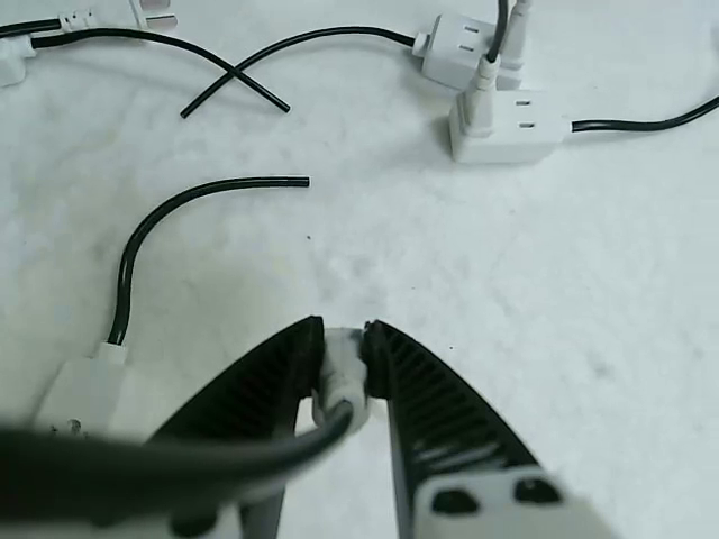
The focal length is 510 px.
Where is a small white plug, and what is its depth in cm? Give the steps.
Location: (20, 45)
Edge pixels: (17, 37), (17, 82)
Span in the image = 82 − 37 = 45 px
Real span ≈ 2.1 cm
Depth = focal length × real span ÷ span in the image = 510 × 2.1 ÷ 45 = 23.8 cm
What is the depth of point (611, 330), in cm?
22.4
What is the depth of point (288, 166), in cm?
24.3
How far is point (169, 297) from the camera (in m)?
0.220
